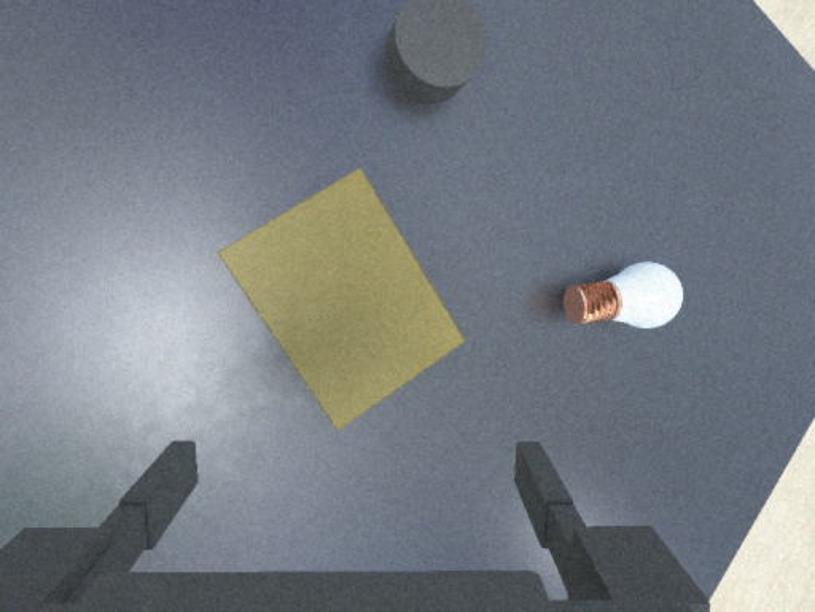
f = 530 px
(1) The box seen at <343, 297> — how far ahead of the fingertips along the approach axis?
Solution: 162mm
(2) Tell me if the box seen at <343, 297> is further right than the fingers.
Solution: No
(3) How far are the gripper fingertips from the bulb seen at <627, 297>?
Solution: 244mm
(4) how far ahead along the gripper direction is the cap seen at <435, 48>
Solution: 191mm
